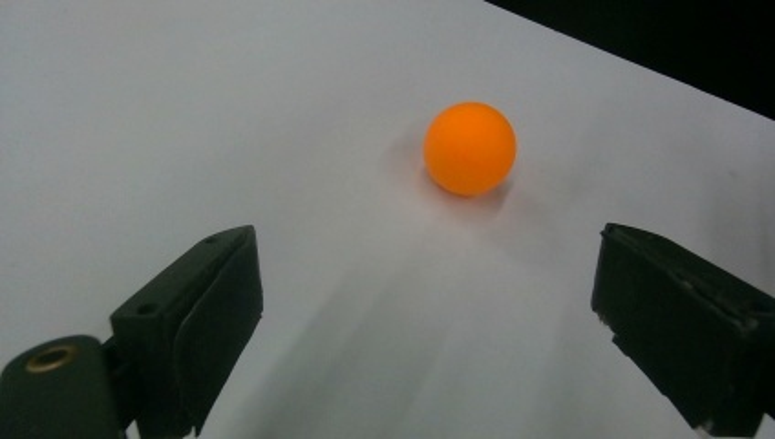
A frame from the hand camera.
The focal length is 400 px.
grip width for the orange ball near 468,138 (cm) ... 4
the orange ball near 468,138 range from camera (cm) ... 16
